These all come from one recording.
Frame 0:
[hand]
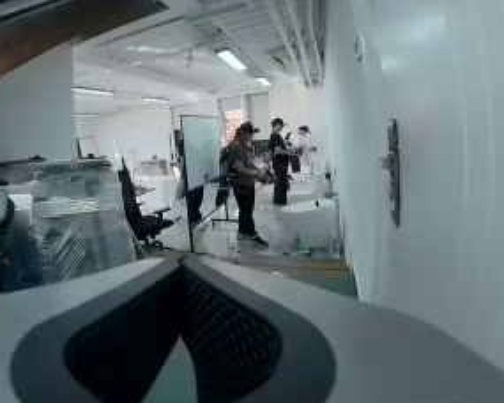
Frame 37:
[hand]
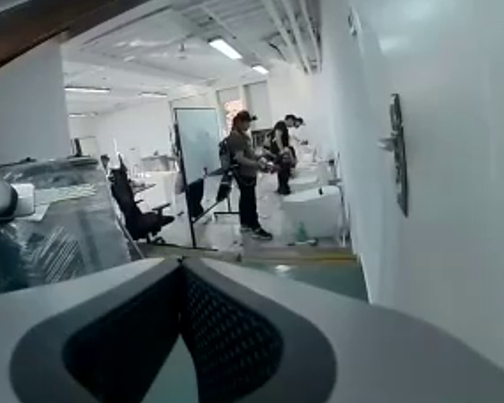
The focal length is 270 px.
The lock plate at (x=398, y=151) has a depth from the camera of 0.7 metres.
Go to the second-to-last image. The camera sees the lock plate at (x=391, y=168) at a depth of 0.9 metres.
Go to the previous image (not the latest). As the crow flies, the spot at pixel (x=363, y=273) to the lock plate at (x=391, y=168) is 1.0 metres.
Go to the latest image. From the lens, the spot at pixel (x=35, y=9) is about 0.8 metres away.
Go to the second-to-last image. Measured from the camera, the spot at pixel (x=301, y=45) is 3.1 metres away.
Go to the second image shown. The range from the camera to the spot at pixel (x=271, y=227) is 3.7 metres.
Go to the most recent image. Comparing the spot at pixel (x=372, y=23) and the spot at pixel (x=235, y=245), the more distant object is the spot at pixel (x=235, y=245).
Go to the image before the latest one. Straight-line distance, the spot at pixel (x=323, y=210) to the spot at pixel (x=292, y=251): 0.6 metres.
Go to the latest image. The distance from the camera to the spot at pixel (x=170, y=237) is 3.6 metres.
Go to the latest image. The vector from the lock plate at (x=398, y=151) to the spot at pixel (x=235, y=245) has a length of 2.7 metres.
